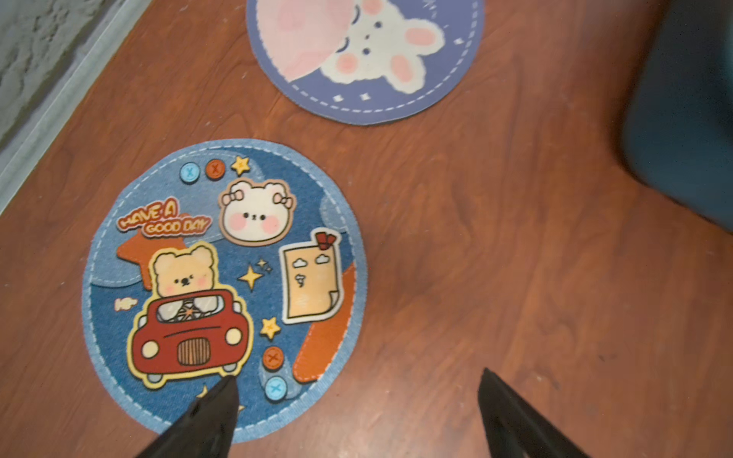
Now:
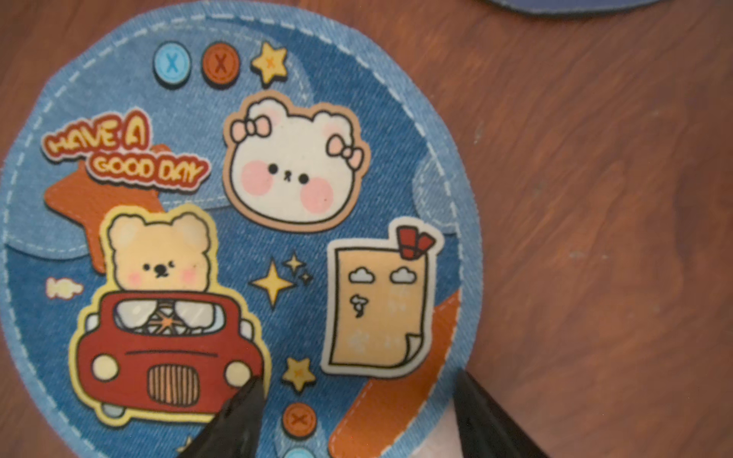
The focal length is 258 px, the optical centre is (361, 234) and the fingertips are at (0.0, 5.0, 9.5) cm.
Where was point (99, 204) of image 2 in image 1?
[149, 250]
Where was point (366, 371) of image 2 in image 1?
[309, 318]
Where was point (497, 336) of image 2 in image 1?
[380, 283]
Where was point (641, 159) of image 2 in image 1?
[431, 180]
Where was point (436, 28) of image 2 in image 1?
[320, 137]
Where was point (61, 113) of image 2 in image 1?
[129, 205]
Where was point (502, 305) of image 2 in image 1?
[379, 266]
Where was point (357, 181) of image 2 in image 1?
[291, 213]
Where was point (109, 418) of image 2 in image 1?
[152, 384]
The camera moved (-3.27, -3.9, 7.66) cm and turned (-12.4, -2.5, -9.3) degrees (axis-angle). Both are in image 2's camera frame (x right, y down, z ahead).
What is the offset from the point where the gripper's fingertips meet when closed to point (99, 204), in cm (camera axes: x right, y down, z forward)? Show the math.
Match in image 1: (149, 250)
Lens distortion: small
Corrected for the turn = (149, 250) rotated by (12.4, 2.5, 9.3) degrees = (167, 161)
Disparity in x = 167 - 99 = 68 px
Pixels from centre = 167 - 361 = -194 px
Depth = (focal length * move right - pixels from centre * move ahead) / disparity = (258 * (-3.27) - (-194) * 7.66) / 68 = (-843.66 - (-1486.04)) / 68 = 642.38 / 68 = 9.4 cm
Right of the camera = (x - centre x) * depth / focal length = (99 - 361) * 9.4 / 258 = -9.5 cm
Down from the camera = (y - centre y) * depth / focal length = (204 - 234) * 9.4 / 258 = -1.1 cm
Offset = (right, down, depth) - fingertips = (-9.5, -1.1, 9.4) - (0.0, 5.0, 9.5) = (-9.5, -6.1, -0.1) cm
Between the fingers? no
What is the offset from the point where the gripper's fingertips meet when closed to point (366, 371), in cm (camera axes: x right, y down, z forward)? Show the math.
Match in image 1: (309, 318)
Lens distortion: small
Corrected for the turn = (309, 318) rotated by (12.4, 2.5, 9.3) degrees = (315, 251)
Disparity in y = 251 - 371 = -120 px
Pixels from centre = 251 - 234 = 17 px
Depth = (focal length * move down - pixels from centre * move ahead) / disparity = (258 * (-3.9) - 17 * 7.66) / (-120) = (-1006.2 - 130.22) / (-120) = -1136.42 / (-120) = 9.5 cm
Right of the camera: about 0.2 cm
Down from the camera: about 4.7 cm
Offset = (right, down, depth) - fingertips = (0.2, 4.7, 9.5) - (0.0, 5.0, 9.5) = (0.2, -0.3, 0.0) cm
Between the fingers? yes
